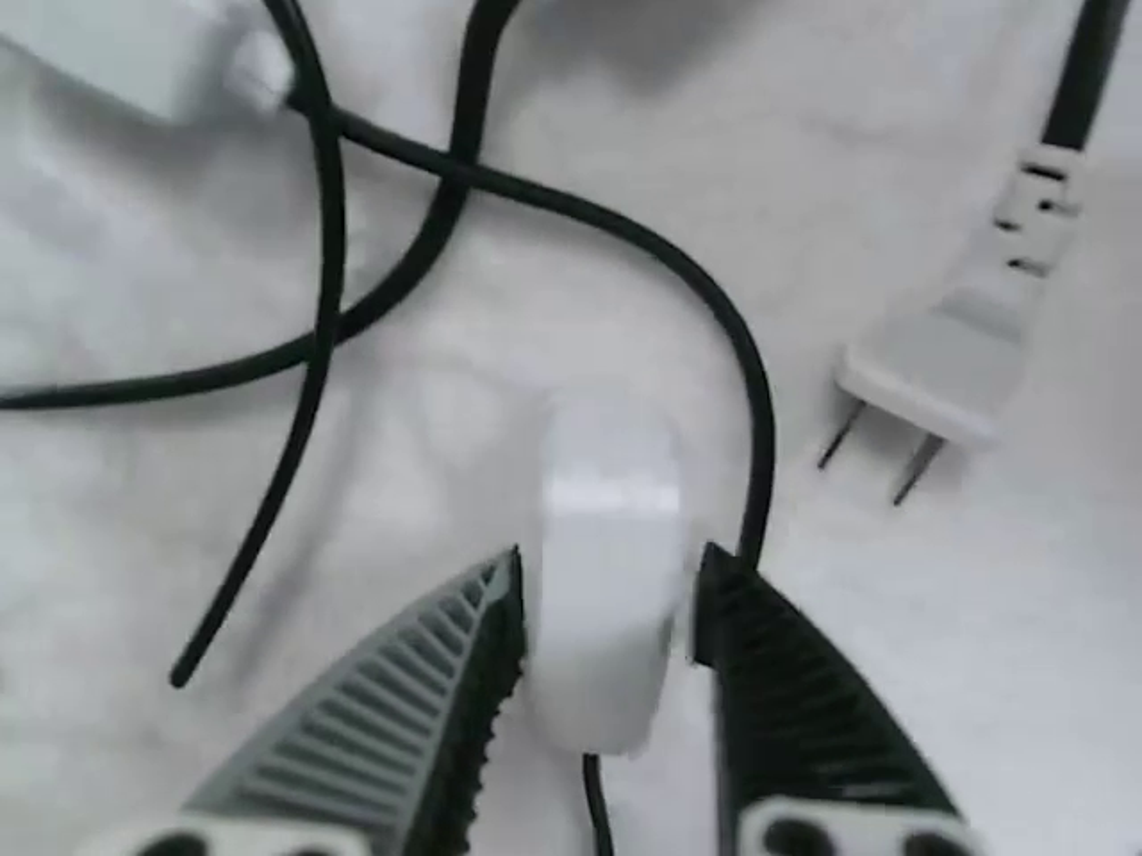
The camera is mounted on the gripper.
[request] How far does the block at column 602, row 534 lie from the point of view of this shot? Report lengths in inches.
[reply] The block at column 602, row 534 sits about 4.0 in away.
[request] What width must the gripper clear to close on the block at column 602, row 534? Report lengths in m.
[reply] Around 0.019 m, I'd say.
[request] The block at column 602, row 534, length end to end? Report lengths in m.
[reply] Looks like 0.055 m.
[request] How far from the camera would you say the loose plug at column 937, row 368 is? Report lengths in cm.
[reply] Its depth is about 11.3 cm.
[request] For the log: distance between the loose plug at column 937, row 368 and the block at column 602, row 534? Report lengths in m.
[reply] About 0.053 m, straight-line.
